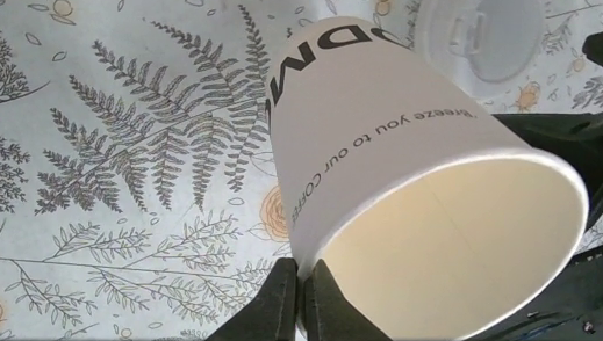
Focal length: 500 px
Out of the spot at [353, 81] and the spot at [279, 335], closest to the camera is the spot at [279, 335].
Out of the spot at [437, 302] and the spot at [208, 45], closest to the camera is the spot at [437, 302].
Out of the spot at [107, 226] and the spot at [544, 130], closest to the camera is the spot at [544, 130].
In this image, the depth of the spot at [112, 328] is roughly twenty-nine centimetres.
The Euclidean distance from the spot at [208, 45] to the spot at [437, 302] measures seventeen centimetres.
